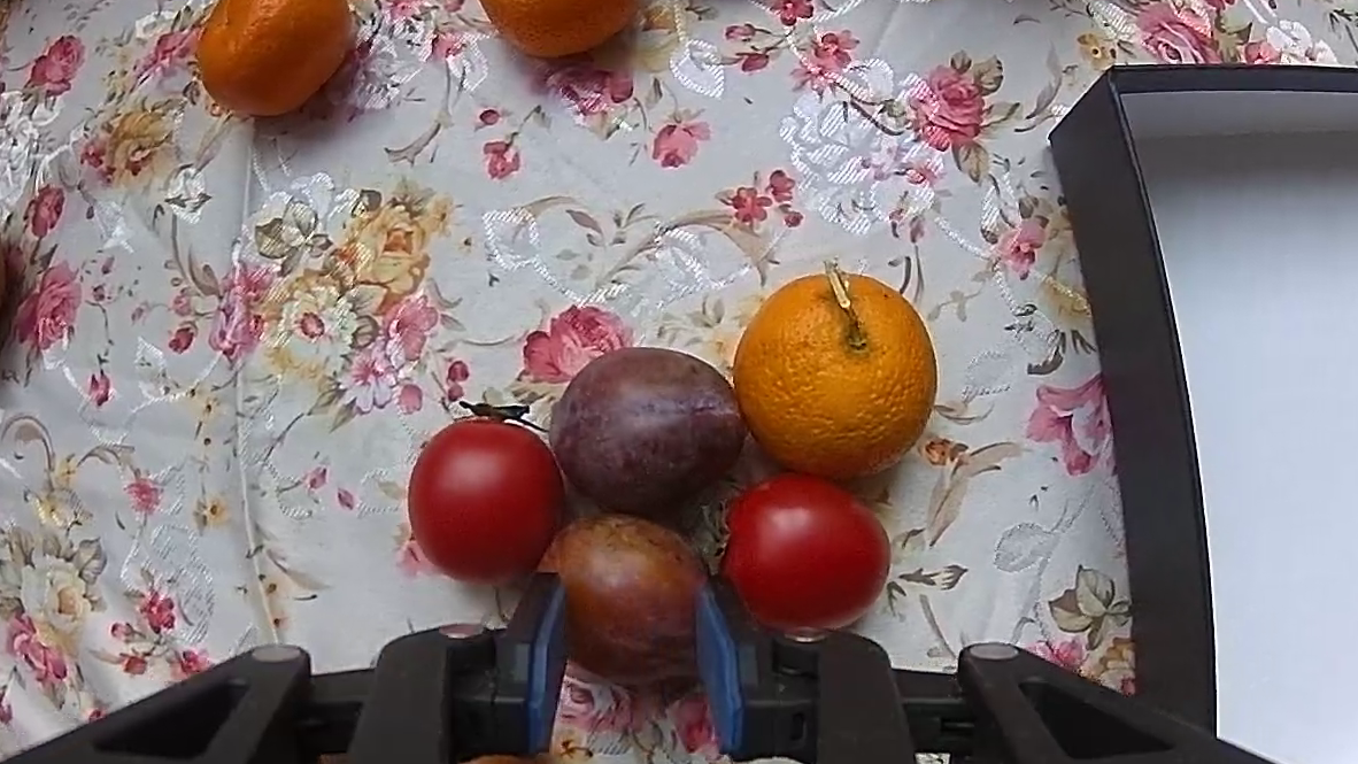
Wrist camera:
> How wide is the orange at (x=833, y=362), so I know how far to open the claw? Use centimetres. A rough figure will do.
4 cm
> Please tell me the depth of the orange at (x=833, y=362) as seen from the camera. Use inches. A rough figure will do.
6 in
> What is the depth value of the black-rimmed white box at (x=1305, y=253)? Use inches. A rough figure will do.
7 in
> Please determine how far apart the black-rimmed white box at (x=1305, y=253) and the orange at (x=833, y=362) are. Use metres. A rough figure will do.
0.15 m
